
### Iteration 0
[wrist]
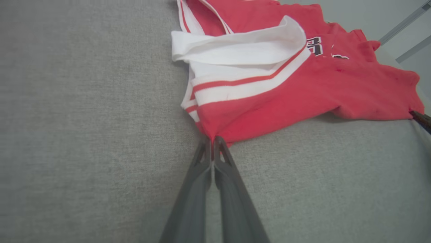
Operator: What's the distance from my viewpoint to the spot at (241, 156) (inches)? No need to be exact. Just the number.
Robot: 5
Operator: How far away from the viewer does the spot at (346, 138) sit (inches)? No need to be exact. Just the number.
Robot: 7
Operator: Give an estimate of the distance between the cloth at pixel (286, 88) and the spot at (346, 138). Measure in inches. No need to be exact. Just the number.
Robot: 4

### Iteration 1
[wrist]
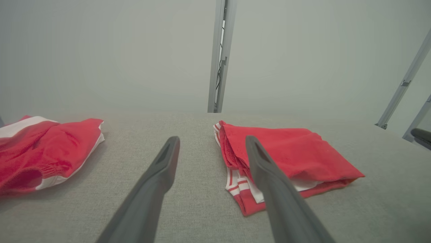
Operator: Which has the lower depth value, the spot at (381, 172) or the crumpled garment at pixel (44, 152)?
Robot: crumpled garment at pixel (44, 152)
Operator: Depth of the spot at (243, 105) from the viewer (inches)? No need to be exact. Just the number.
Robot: 32
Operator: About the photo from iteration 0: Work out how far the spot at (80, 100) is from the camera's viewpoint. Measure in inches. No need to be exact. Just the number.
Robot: 4

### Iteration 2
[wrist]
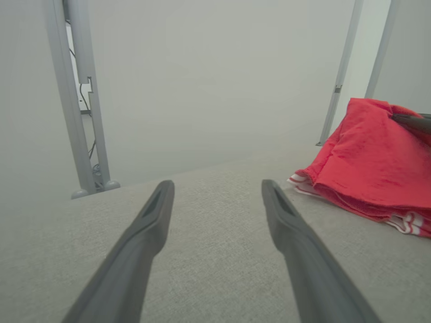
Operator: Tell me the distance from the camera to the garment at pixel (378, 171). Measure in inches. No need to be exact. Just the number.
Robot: 11
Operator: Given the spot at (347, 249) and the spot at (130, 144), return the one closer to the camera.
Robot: spot at (347, 249)

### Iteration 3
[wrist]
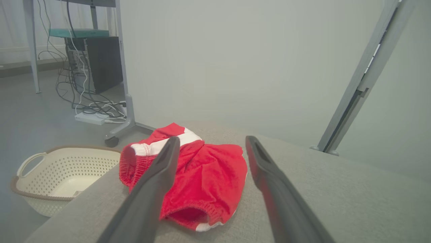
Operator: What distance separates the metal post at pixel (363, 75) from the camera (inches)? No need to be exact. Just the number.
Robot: 21
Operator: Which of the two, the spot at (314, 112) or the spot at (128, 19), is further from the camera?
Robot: spot at (128, 19)
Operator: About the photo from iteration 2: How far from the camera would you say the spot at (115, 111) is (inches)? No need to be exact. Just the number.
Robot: 21
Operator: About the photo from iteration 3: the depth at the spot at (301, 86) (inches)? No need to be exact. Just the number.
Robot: 23
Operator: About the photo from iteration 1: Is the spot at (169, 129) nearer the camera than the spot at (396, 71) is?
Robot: Yes
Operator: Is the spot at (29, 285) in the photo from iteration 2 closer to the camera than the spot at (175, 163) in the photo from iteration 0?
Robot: No
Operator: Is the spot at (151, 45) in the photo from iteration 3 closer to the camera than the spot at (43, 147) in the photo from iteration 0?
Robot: No
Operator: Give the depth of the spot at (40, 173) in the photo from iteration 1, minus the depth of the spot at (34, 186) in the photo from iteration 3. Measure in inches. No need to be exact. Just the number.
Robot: -13
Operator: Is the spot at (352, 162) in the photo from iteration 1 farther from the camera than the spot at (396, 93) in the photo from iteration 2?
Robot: No
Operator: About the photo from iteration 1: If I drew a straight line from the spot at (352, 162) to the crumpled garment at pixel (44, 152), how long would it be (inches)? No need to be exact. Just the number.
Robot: 21
